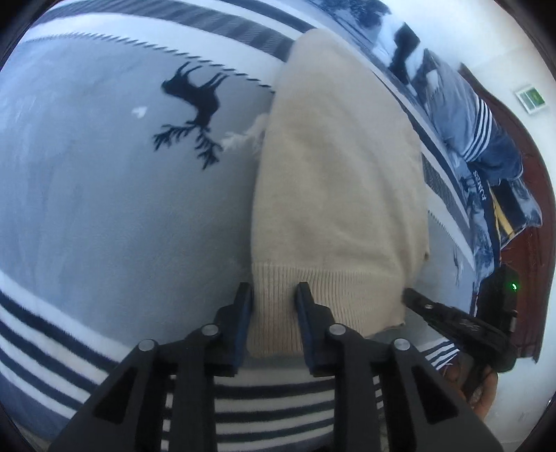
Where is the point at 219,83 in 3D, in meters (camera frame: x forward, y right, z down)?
(0.151, -0.050, -0.134)

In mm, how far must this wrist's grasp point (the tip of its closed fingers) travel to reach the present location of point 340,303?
49

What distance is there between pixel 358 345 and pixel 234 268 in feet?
0.29

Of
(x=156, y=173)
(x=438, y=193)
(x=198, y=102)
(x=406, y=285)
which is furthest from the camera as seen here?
(x=438, y=193)

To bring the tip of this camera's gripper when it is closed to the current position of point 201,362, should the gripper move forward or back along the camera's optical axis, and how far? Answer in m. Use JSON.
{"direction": "back", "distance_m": 0.071}

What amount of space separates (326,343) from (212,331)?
0.145 feet

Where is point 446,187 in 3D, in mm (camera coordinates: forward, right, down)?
(452, 483, -132)

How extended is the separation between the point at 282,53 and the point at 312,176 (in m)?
0.21

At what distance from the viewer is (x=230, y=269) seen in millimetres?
129

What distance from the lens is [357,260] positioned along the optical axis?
15.4 cm

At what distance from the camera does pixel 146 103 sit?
11.7cm

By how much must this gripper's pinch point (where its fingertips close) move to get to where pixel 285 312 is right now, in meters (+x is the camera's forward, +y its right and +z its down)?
(-0.017, 0.006, 0.009)

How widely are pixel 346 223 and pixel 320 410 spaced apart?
166mm

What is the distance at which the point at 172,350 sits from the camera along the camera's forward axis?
6.5 centimetres

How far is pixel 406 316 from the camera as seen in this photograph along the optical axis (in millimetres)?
230

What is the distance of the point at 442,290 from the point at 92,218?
1.643 ft

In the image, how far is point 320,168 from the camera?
145 millimetres

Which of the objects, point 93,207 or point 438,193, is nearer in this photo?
point 93,207

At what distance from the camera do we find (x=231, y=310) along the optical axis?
0.290 ft

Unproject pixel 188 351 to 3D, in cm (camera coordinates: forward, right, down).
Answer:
(6.3, -3.1, 4.2)

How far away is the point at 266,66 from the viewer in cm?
18.5

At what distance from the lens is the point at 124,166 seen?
10.6 centimetres

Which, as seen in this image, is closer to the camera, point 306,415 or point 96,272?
point 96,272

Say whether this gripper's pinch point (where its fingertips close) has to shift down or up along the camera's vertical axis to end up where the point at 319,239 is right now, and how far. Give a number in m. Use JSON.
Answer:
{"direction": "up", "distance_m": 0.031}

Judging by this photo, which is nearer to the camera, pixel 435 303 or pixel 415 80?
pixel 435 303

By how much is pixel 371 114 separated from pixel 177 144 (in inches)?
8.83

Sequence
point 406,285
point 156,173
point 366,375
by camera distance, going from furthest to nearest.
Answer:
point 406,285 > point 156,173 > point 366,375
